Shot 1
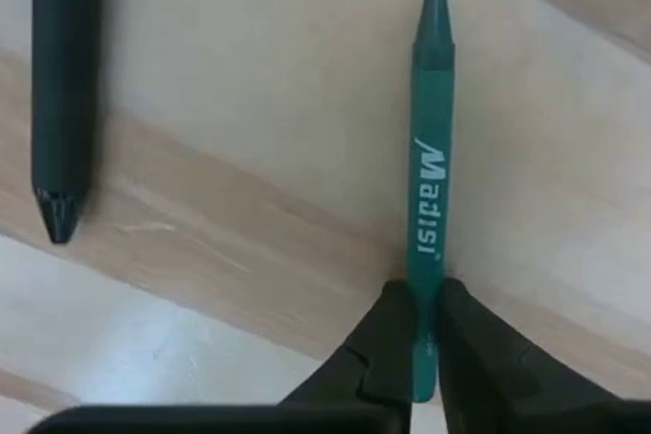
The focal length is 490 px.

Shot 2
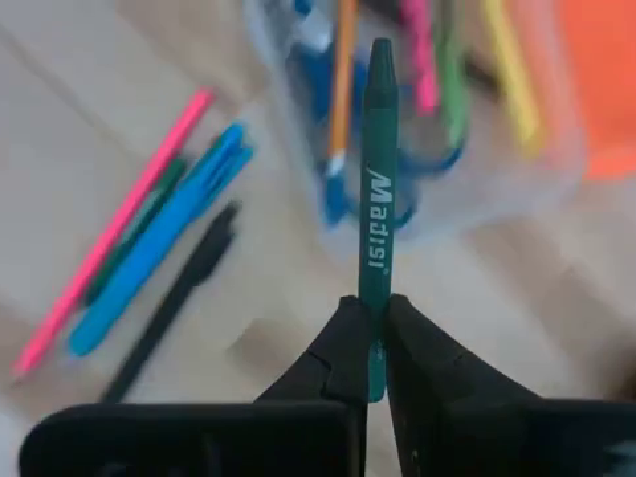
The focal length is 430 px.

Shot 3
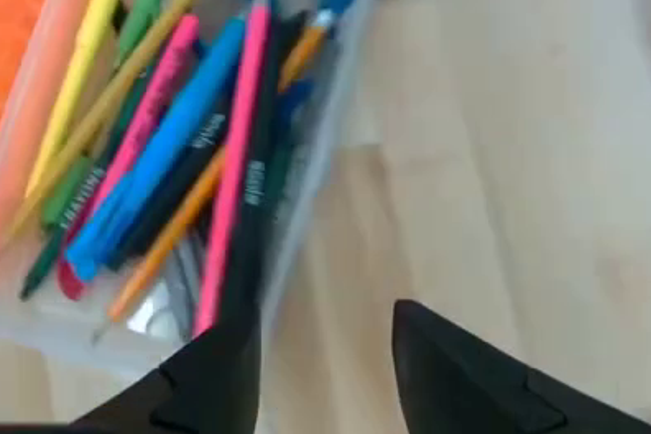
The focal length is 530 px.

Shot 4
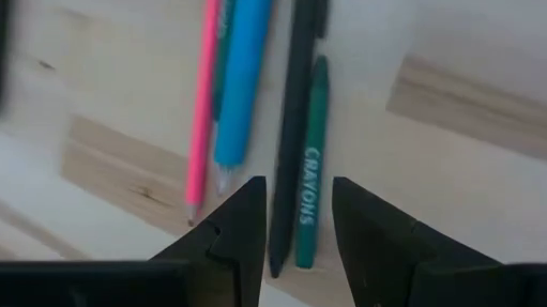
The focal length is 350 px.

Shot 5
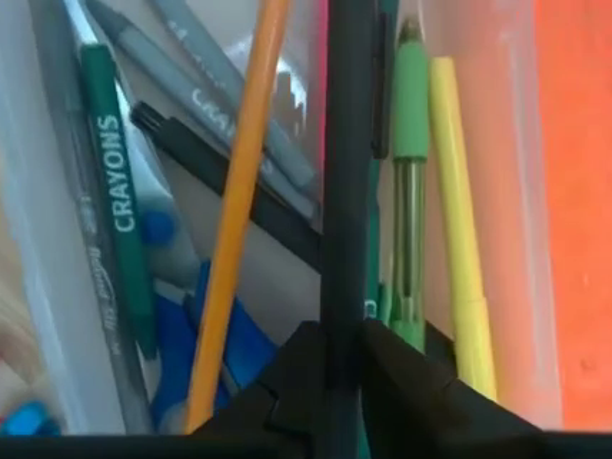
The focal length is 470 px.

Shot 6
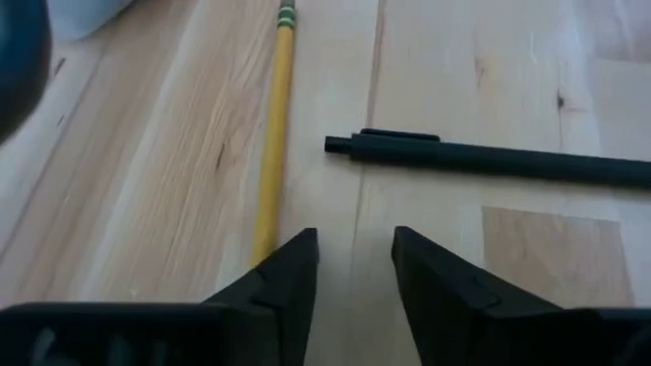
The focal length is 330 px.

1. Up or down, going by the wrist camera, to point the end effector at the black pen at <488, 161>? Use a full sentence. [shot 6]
In the camera picture, the vertical way to aim at the black pen at <488, 161> is up.
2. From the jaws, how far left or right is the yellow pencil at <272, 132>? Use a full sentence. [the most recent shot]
Measured sideways from the fingers, the position of the yellow pencil at <272, 132> is 1.3 inches to the left.
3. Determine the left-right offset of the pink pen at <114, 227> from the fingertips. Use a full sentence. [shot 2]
The horizontal offset in the image from the tool tip to the pink pen at <114, 227> is 4.4 inches to the left.
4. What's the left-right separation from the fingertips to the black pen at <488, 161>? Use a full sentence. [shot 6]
Lining my fingers up with the black pen at <488, 161> takes a sideways move of 1.8 inches to the right.
